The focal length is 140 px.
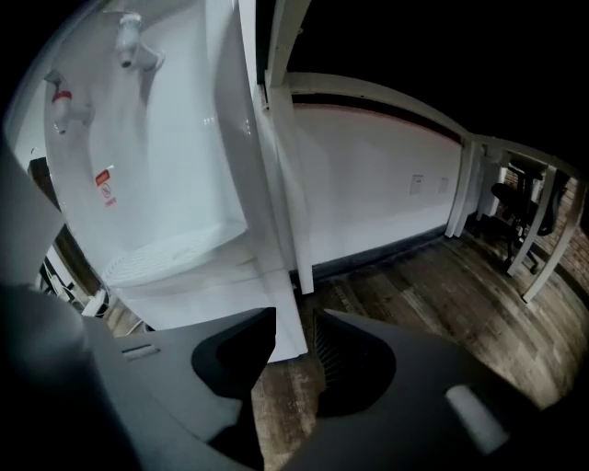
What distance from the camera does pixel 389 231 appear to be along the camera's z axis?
0.56 m

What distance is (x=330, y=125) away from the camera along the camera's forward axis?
0.33 meters

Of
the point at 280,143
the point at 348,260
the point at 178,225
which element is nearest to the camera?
the point at 178,225

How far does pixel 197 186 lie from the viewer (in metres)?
0.12

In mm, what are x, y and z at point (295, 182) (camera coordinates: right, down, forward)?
(2, -145, 357)

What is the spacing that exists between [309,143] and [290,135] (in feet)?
0.24

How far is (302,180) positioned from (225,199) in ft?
0.93

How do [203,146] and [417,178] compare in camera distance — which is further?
[417,178]

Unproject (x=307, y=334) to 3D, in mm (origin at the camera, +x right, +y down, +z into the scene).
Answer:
(43, 336, 420)

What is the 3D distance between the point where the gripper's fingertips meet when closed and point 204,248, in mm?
93

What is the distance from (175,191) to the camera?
113 mm

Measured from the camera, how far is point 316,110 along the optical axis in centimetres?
30.5

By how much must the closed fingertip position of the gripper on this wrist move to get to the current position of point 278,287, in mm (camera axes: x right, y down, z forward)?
(-16, 17, 79)

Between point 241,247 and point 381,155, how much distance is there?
526mm

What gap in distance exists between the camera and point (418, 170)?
0.44 m

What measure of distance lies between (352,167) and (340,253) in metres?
0.33

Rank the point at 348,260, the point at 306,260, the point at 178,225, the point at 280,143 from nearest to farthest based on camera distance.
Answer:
the point at 178,225 → the point at 280,143 → the point at 306,260 → the point at 348,260

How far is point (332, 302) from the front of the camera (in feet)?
1.67

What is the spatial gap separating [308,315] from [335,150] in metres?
0.57

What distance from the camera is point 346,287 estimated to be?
555 millimetres

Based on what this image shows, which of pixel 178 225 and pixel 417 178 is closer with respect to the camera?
pixel 178 225

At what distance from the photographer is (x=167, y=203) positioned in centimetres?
11.6

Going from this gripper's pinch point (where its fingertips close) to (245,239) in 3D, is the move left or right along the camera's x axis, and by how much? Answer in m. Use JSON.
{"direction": "left", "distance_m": 0.042}

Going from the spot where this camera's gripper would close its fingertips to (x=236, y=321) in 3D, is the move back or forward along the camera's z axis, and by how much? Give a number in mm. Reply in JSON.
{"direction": "back", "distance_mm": 32}

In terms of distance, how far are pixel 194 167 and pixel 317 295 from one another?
0.57 m

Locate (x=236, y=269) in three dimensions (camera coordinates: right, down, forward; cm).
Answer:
(-6.3, 3.5, 14.3)

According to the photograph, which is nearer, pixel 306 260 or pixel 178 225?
pixel 178 225
